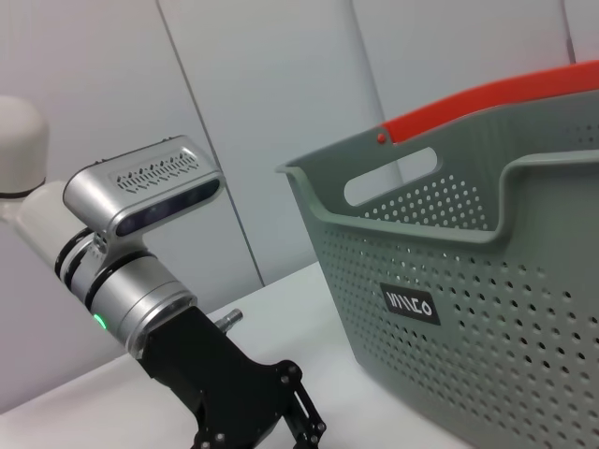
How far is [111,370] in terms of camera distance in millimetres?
719

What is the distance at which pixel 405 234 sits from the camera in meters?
0.324

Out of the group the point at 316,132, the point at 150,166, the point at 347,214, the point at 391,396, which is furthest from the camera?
the point at 316,132

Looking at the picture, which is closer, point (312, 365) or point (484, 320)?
point (484, 320)

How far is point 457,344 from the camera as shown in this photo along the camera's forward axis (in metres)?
0.336

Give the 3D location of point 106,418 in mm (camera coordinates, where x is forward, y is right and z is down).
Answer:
(599, -208, 202)

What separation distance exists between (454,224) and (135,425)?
0.376m

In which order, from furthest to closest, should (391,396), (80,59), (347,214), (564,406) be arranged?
(80,59) > (347,214) > (391,396) > (564,406)

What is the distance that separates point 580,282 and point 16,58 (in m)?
0.702

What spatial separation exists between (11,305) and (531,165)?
2.295 feet

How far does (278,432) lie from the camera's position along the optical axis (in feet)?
1.543

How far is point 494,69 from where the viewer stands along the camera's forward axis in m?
0.614

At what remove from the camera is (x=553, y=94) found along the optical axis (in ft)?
1.685

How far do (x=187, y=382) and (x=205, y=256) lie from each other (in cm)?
48.8

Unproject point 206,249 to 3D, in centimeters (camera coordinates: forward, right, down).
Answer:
(83.4, -14.6, 3.4)

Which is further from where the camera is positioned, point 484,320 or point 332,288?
point 332,288

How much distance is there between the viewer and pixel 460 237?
0.287m

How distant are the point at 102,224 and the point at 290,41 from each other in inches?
22.35

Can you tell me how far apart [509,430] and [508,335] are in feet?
0.228

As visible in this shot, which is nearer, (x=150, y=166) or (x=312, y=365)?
(x=150, y=166)

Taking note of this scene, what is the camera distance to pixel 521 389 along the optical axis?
0.307 m

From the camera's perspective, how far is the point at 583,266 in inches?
9.31

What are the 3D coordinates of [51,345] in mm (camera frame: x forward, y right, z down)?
(759, -337, 159)
